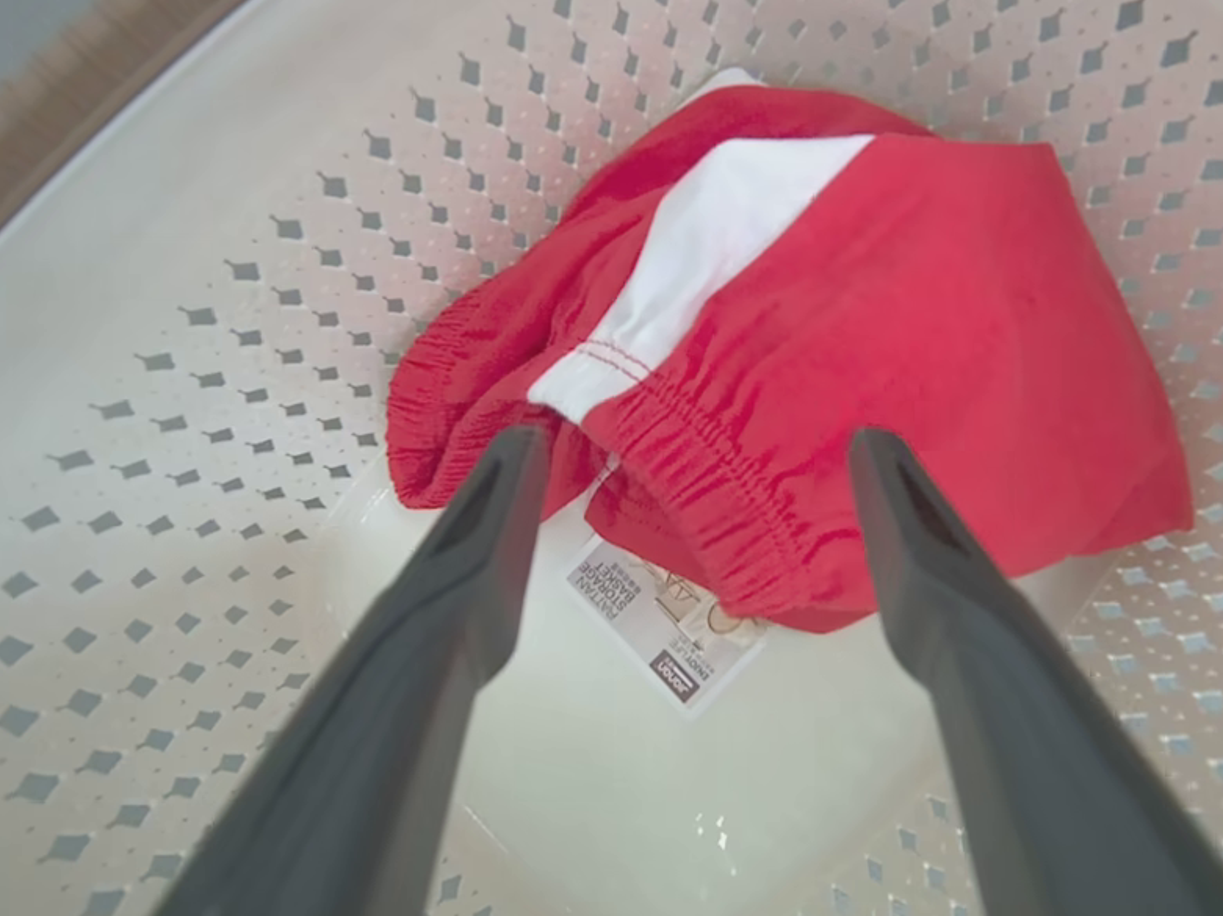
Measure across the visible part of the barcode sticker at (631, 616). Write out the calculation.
Physical size ≈ 6.1 cm
Edges: (564, 580), (735, 674)
Size in pixels = √((735 - 564)² + (674 - 580)²) = 195 px
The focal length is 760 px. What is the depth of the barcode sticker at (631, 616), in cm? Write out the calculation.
Depth = focal length · physical size / size in pixels = 760 · 6.1 / 195 = 23.8 cm
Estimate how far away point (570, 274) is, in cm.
18.9
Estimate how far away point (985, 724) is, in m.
0.065
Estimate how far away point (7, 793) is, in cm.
13.5
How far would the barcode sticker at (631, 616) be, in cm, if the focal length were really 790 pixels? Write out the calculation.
Depth = focal length · physical size / size in pixels = 790 · 6.1 / 195 = 24.7 cm
